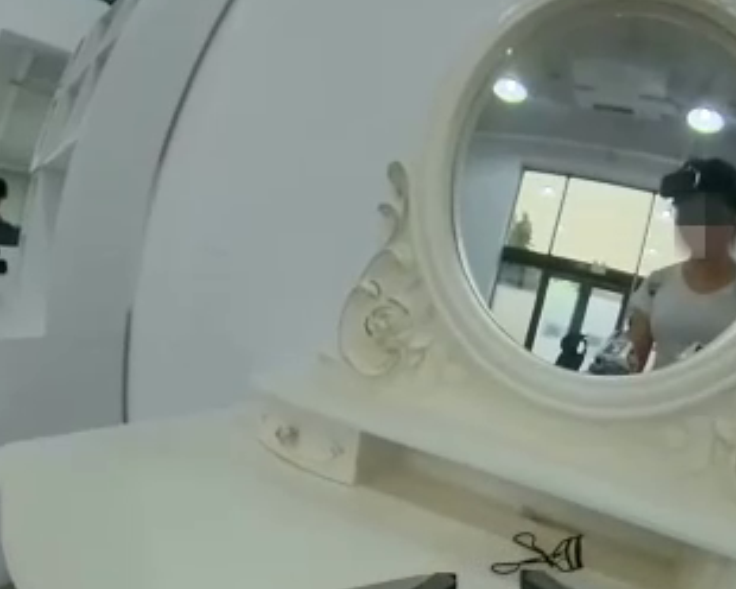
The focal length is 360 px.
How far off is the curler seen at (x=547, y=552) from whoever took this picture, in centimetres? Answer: Approximately 26.2 cm.
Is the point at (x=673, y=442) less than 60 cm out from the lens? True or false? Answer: True
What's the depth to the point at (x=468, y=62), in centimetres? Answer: Looks like 49.5 cm.
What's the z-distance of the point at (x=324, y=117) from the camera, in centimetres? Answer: Around 69.7 cm.
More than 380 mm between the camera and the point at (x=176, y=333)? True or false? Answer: True
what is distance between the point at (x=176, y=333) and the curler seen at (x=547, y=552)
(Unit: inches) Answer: It's about 36.2 in.
